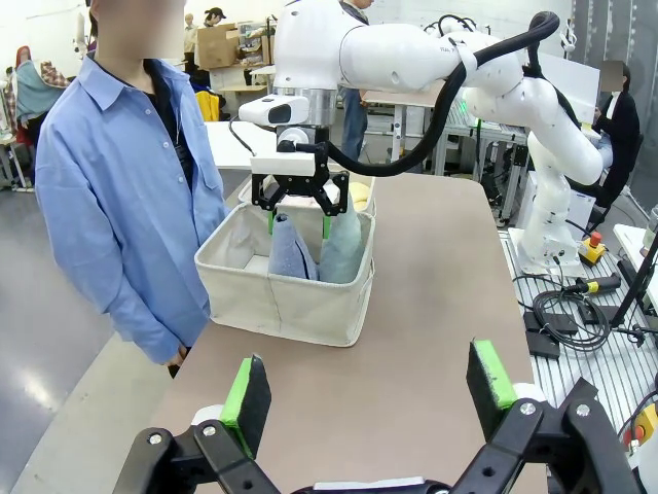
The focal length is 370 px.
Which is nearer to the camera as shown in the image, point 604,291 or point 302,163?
point 302,163

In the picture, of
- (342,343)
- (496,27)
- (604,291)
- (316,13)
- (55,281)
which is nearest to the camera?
(316,13)

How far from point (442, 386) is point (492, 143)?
269.7 cm

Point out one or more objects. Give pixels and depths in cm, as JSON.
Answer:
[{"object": "blue shirt", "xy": [123, 196], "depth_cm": 62.7}]

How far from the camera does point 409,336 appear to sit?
2.093 feet

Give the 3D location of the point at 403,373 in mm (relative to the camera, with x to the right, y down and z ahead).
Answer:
(123, 196, 573)

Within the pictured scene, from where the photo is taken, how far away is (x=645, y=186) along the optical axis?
2528mm

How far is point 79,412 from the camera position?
1339 mm

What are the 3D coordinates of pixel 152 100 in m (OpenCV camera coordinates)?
(-0.349, -0.302, 0.645)

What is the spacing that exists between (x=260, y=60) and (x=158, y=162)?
3.696 metres

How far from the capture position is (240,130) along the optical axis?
1.686 m

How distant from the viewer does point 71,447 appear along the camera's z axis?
118.3 centimetres

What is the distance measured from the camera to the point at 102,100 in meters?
0.537

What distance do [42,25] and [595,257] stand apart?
5.334 metres

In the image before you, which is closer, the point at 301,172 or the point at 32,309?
the point at 301,172

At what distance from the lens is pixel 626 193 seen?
2869 millimetres

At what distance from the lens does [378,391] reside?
1.798ft

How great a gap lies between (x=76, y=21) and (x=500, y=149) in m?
4.915
